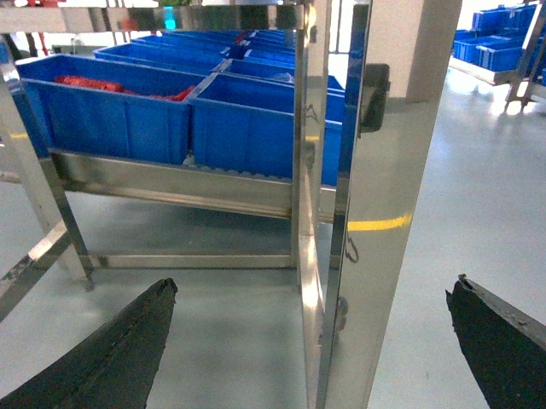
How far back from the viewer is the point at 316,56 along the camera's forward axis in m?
0.616

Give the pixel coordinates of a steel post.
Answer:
(374, 213)

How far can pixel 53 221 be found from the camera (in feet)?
2.568

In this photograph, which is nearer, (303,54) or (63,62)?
(303,54)

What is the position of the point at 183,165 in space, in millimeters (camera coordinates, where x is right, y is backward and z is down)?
(-239, -866, -116)

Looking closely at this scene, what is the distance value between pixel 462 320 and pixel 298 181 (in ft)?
2.265

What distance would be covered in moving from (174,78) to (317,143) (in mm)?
626

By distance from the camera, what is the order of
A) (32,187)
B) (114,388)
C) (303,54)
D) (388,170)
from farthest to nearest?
(32,187), (303,54), (388,170), (114,388)

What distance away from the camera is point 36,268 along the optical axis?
70.1 cm

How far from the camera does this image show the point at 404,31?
145 millimetres

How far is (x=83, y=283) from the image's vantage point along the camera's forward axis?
2.896 ft

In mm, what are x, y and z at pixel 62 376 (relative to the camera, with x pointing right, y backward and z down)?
(-42, -66, 32)

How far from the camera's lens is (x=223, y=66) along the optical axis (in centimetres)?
129.7

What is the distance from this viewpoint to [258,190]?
86.9cm

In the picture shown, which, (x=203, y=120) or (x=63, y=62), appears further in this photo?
(x=63, y=62)

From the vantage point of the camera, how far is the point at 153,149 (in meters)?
0.864

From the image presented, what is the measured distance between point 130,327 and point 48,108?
0.937 metres
